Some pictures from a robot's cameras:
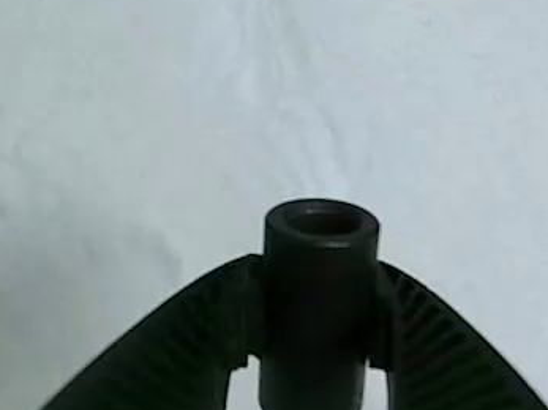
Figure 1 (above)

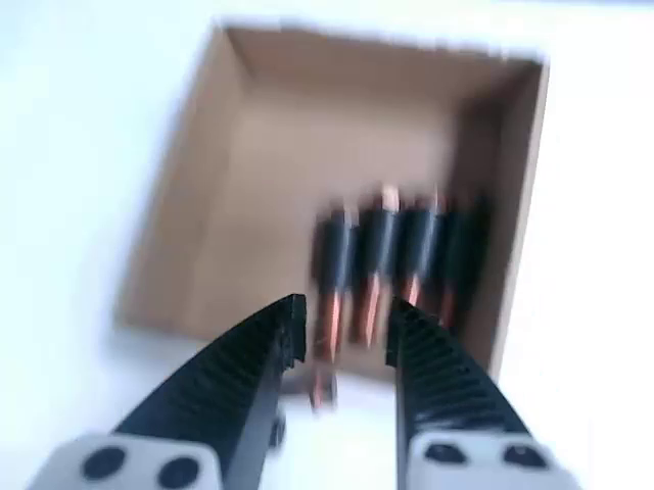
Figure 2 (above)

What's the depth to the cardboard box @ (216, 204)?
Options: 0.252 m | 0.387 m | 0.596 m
0.252 m
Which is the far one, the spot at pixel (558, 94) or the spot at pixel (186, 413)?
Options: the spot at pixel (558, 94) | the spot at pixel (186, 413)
the spot at pixel (558, 94)
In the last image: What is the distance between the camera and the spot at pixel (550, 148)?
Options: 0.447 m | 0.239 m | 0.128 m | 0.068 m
0.239 m
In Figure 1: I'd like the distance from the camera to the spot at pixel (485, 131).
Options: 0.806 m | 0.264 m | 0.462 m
0.264 m
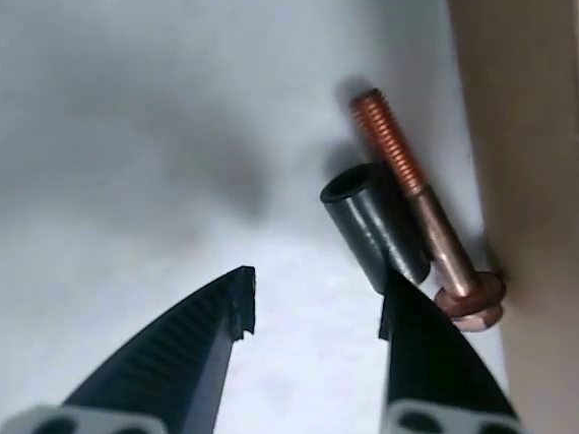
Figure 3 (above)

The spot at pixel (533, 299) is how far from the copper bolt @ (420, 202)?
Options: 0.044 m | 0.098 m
0.044 m
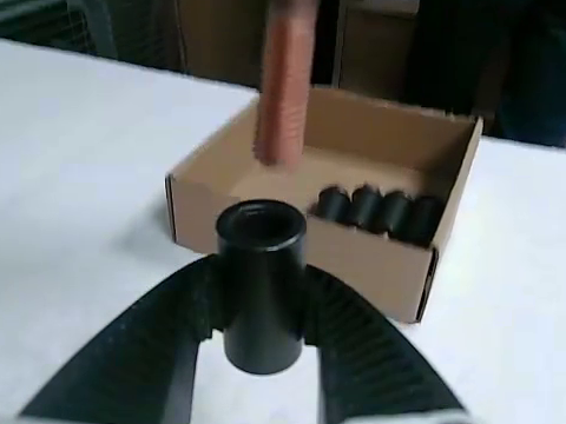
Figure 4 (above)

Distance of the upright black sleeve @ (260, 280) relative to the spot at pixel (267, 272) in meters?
0.003 m.
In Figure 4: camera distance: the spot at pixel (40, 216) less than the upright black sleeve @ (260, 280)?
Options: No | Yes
No
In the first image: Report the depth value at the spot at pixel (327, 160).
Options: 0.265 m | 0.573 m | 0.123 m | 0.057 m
0.265 m
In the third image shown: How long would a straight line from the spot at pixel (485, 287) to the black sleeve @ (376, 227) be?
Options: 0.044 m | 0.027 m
0.044 m
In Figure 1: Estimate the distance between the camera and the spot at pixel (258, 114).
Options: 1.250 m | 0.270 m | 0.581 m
0.270 m
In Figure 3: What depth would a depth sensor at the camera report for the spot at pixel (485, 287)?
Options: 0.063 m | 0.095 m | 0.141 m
0.141 m
